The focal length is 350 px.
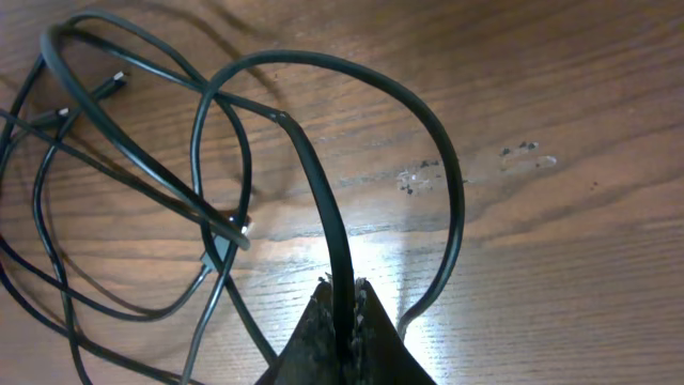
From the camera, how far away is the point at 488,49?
173 mm

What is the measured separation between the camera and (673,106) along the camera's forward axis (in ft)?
0.533

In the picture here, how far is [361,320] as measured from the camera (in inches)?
2.90

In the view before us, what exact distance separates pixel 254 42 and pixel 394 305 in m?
0.175

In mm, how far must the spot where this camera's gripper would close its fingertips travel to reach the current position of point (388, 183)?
113

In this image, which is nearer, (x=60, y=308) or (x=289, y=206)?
(x=289, y=206)

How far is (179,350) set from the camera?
0.826ft

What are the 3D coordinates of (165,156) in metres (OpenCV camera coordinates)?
(-0.112, -0.022, 0.222)

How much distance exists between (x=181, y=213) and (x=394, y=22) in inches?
6.86

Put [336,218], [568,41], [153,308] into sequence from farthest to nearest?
[153,308]
[568,41]
[336,218]

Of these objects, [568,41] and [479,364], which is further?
[479,364]

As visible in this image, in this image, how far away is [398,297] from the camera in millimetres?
210

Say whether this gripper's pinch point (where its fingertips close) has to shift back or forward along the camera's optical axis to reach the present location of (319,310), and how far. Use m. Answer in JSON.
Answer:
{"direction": "back", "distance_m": 0.019}

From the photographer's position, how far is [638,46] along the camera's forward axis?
16.1 centimetres

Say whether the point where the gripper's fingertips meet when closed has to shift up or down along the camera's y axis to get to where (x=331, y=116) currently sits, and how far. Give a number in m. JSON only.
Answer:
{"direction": "up", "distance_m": 0.077}

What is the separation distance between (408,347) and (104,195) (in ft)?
0.744

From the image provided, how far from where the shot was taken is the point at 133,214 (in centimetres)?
23.5

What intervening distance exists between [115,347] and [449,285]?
25.2 centimetres

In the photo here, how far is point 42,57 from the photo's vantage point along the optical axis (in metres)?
0.223

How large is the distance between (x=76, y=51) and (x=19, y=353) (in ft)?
0.827

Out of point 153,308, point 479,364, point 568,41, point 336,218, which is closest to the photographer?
point 336,218

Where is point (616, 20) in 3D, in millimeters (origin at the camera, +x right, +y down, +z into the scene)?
(129, -79, 160)

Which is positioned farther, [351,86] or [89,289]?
[89,289]

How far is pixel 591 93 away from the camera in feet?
0.551

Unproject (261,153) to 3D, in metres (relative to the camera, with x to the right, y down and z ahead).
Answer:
(-0.046, -0.022, 0.208)

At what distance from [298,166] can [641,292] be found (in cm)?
19.8

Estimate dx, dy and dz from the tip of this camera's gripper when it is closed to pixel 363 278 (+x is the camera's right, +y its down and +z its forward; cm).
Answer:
(1.5, 1.8, 11.3)
